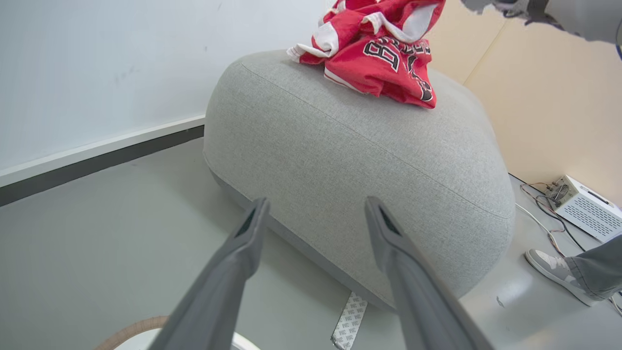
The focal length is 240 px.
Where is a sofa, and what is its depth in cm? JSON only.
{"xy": [359, 161], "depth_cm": 33.5}
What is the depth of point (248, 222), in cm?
9.3
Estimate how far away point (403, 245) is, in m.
0.080
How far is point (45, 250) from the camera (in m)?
0.374
